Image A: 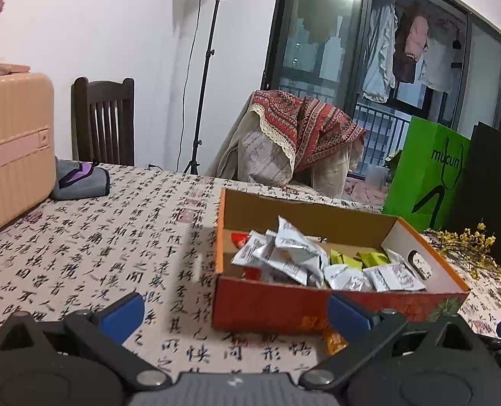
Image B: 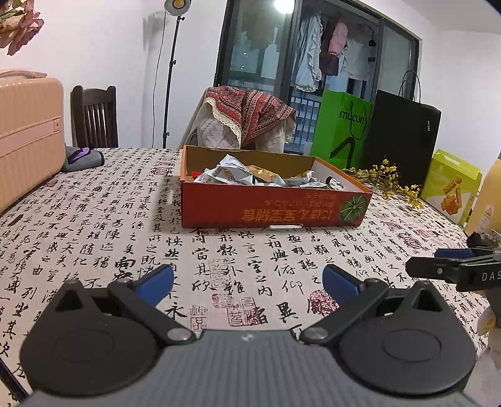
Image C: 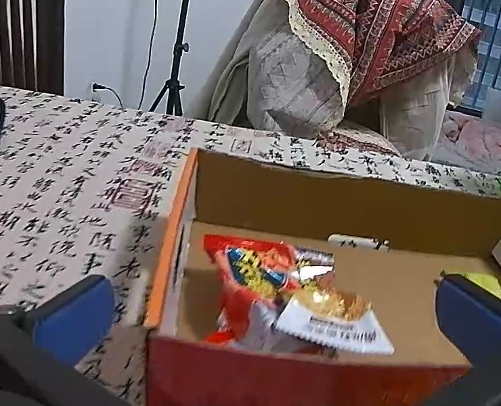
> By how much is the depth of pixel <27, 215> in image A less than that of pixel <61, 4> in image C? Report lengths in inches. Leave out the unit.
26.2
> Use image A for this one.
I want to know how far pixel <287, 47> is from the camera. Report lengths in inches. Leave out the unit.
72.8
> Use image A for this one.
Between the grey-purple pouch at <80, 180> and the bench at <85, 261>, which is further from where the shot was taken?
grey-purple pouch
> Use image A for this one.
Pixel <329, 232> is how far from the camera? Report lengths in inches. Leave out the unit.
19.2
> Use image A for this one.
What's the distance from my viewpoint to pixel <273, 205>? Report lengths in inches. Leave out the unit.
18.2
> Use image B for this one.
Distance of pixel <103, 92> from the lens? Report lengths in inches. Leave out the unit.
34.0
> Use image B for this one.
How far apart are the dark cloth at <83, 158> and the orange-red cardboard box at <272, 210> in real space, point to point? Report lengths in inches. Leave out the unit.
20.7
